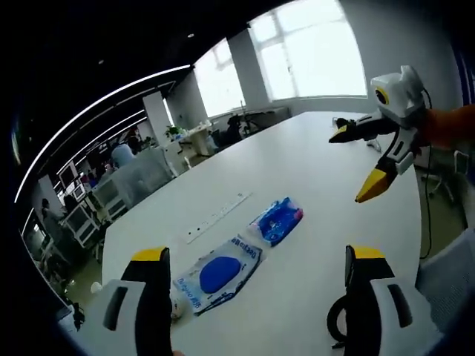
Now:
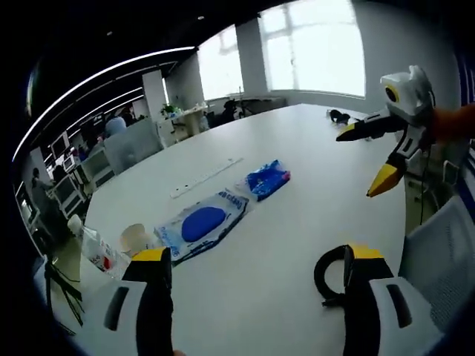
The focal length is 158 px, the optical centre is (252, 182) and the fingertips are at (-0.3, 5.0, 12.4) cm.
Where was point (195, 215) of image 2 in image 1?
[211, 265]
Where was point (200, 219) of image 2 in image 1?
[217, 269]
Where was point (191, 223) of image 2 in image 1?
[208, 274]
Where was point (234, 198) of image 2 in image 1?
[247, 247]
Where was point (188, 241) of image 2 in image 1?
[207, 292]
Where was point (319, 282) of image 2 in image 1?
[332, 327]
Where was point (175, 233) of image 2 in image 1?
[194, 285]
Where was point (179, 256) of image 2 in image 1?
[201, 308]
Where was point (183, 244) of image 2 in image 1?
[203, 295]
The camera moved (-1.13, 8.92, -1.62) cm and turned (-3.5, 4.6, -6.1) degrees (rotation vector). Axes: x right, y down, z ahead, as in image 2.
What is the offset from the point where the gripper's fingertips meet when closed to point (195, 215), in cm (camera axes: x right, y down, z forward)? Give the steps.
Match in image 1: (211, 265)
Lens distortion: too large to triangulate
Estimated depth ≈ 34.8 cm
Right of the camera ≈ -13.4 cm
Down from the camera ≈ 7.7 cm
From the fingertips = (right, down, depth) - fingertips = (-13.4, 7.7, 34.8) - (-0.3, 5.0, 12.4) = (-13.1, 2.7, 22.4) cm
Is that point where the fingertips would close? no
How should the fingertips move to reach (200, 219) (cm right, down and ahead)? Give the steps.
Match in image 1: (217, 269)
Lens distortion: too large to triangulate
Estimated depth ≈ 33.7 cm
Right of the camera ≈ -11.7 cm
Down from the camera ≈ 8.2 cm
From the fingertips = (right, down, depth) - fingertips = (-11.7, 8.2, 33.7) - (-0.3, 5.0, 12.4) = (-11.4, 3.2, 21.3) cm
Is that point where the fingertips would close? no
